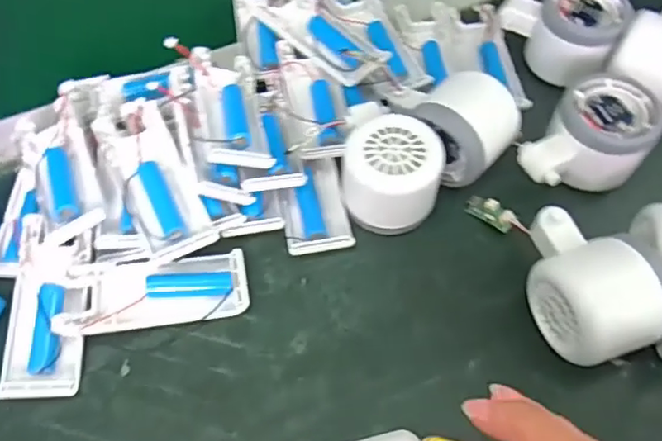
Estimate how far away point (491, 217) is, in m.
0.372
